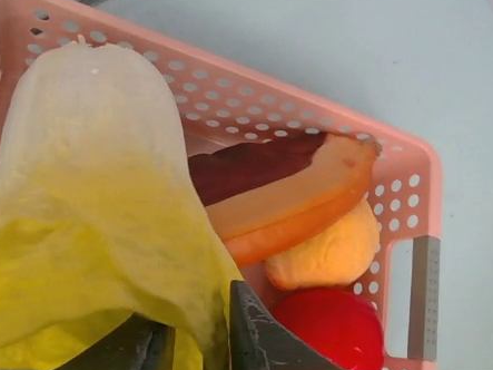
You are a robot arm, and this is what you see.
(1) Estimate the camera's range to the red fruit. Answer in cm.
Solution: 28.3 centimetres.
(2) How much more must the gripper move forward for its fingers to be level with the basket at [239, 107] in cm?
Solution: 17.3 centimetres.
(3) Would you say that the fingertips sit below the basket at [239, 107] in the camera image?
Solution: Yes.
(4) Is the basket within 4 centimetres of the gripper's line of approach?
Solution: No.
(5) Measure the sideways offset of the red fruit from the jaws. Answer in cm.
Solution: Right: 8.3 centimetres.
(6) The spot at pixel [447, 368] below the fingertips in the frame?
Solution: Yes.
